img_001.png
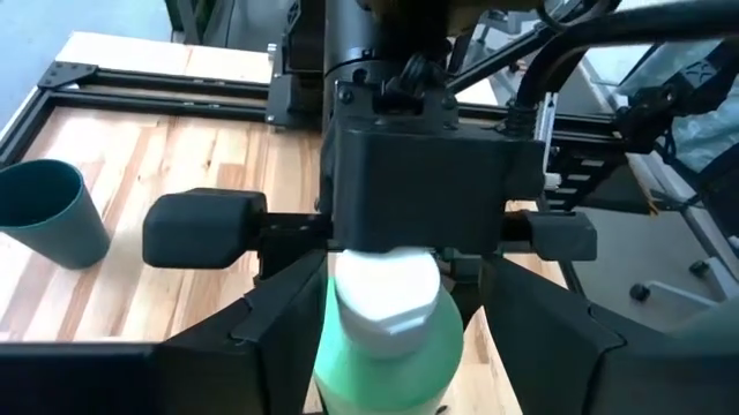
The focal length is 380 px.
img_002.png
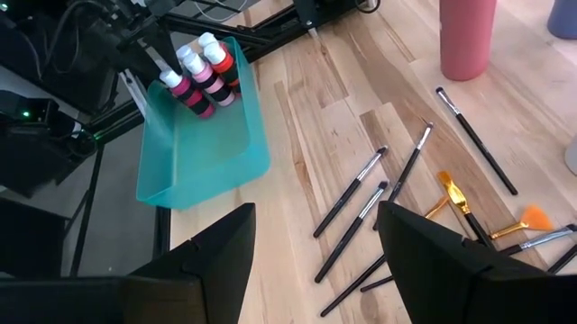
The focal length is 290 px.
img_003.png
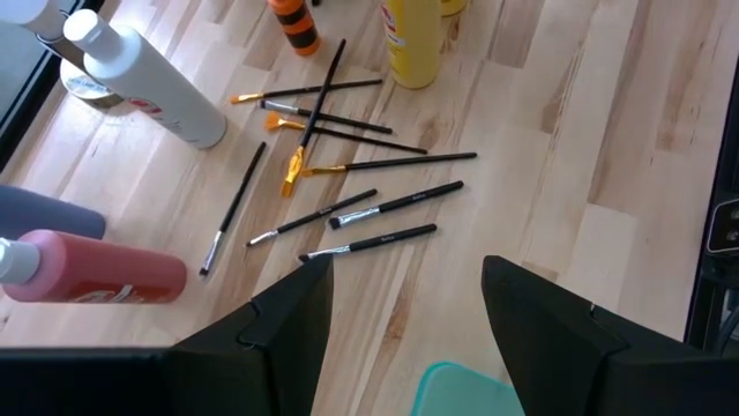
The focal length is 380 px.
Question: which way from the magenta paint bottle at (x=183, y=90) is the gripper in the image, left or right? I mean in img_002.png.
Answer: Right

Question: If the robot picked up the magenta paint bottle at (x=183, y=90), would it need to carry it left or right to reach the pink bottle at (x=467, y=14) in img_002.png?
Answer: Right

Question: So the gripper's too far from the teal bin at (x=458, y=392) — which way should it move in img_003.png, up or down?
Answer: Down

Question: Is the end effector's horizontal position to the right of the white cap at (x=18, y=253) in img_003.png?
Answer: Yes

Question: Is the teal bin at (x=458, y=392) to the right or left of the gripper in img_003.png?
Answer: Right

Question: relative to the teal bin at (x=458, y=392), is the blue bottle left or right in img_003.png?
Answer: Left

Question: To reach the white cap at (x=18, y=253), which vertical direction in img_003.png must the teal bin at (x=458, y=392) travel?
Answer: Up

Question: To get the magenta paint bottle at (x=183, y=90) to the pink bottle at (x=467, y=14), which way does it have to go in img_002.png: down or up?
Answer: Up

